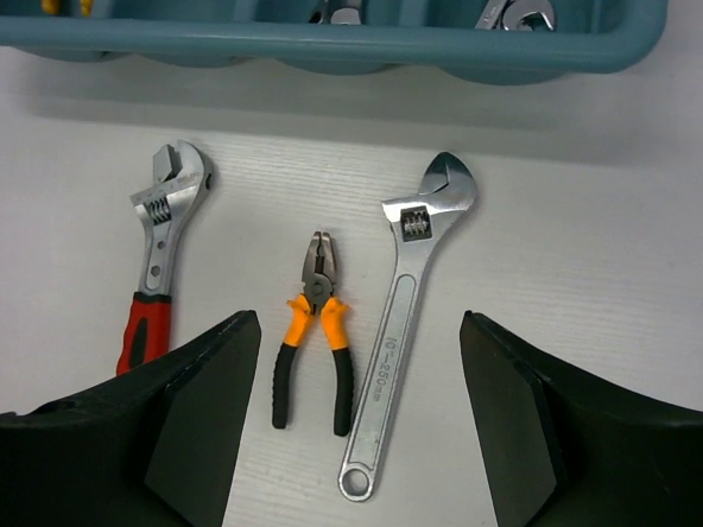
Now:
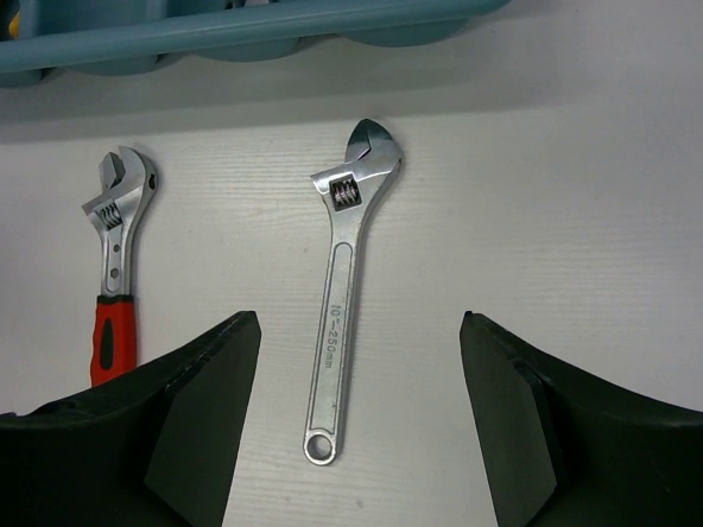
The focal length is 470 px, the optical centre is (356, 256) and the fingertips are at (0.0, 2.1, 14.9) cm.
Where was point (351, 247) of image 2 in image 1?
[415, 281]
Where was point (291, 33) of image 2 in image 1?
[383, 58]
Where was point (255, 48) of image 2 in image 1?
[344, 63]
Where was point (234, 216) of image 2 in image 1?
[291, 230]
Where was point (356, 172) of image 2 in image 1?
[430, 205]
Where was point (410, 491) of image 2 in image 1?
out of view
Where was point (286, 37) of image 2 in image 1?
[377, 61]
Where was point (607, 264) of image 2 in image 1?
[676, 333]
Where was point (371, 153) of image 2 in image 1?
[448, 188]
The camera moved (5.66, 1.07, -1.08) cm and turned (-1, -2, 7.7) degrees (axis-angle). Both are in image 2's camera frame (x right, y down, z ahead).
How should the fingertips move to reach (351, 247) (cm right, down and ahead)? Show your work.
Match in image 1: (415, 281)
Lens distortion: small
Corrected for the turn = (415, 281) rotated by (1, 2, -7.7) degrees = (434, 264)
Disparity in x = 434 - 351 = 83 px
Pixels from centre = 434 - 356 = 78 px
Depth = (focal length * move right - pixels from centre * move ahead) / disparity = (470 * 5.66 - 78 * (-1.08)) / 83 = (2660.2 - (-84.24)) / 83 = 2744.44 / 83 = 33.1 cm
Right of the camera = (x - centre x) * depth / focal length = (351 - 356) * 33.1 / 470 = -0.4 cm
Down from the camera = (y - centre y) * depth / focal length = (247 - 256) * 33.1 / 470 = -0.6 cm
Offset = (right, down, depth) - fingertips = (-0.4, -0.6, 33.1) - (0.0, 2.1, 14.9) = (-0.4, -2.7, 18.2) cm
If I closed now, would that point be between the fingertips? no
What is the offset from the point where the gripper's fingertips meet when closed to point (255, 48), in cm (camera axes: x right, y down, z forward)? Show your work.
Match in image 1: (344, 63)
Lens distortion: small
Corrected for the turn = (344, 63) rotated by (1, 2, -7.7) degrees = (334, 56)
Disparity in x = 334 - 255 = 79 px
Pixels from centre = 334 - 356 = -22 px
Depth = (focal length * move right - pixels from centre * move ahead) / disparity = (470 * 5.66 - (-22) * (-1.08)) / 79 = (2660.2 - 23.76) / 79 = 2636.44 / 79 = 33.4 cm
Right of the camera: about -7.2 cm
Down from the camera: about -15.0 cm
Offset = (right, down, depth) - fingertips = (-7.2, -15.0, 33.4) - (0.0, 2.1, 14.9) = (-7.2, -17.1, 18.5) cm
If I closed now, would that point be between the fingertips? no
